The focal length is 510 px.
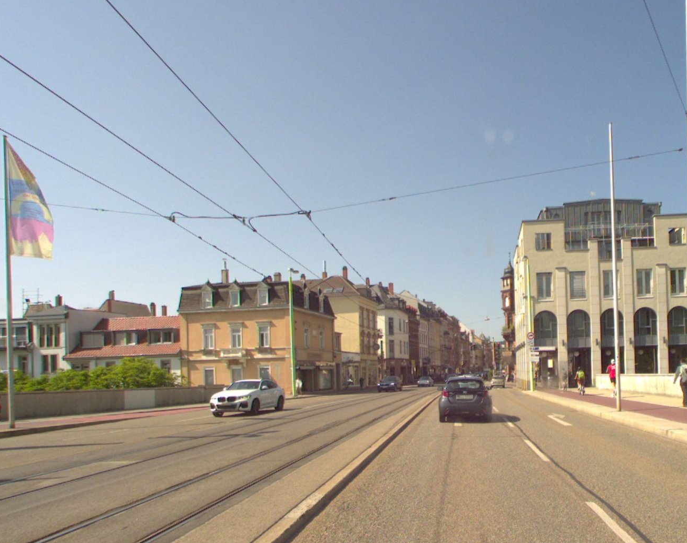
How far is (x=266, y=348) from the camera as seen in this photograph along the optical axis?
162 ft

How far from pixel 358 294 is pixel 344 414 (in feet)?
158

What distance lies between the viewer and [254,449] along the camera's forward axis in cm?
1095

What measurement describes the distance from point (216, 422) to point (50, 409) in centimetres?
1096

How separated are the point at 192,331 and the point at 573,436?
151 feet

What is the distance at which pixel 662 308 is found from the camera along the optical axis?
3900cm

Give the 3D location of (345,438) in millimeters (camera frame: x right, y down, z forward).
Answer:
(48, 3905, 11960)

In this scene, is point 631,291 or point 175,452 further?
point 631,291

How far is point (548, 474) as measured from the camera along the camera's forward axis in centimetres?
682

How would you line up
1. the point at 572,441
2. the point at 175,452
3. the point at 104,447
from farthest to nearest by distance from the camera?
the point at 104,447
the point at 175,452
the point at 572,441

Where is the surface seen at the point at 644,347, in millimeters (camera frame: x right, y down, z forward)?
(28223, 6568, 43298)

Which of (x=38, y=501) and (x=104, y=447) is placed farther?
(x=104, y=447)

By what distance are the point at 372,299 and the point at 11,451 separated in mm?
60225

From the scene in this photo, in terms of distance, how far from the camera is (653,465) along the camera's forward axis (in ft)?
23.1

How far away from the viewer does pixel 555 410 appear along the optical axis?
1919 centimetres

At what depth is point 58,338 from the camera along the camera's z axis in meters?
57.1

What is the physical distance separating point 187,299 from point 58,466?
44.3 meters

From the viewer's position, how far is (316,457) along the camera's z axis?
9180mm

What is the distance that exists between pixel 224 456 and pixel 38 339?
5523cm

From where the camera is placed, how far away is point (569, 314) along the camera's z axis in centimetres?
4126

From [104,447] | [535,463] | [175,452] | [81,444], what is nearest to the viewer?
[535,463]

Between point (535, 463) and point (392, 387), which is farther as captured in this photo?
point (392, 387)

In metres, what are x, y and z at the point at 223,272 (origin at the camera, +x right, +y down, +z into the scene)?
(-12.30, 0.52, 59.97)
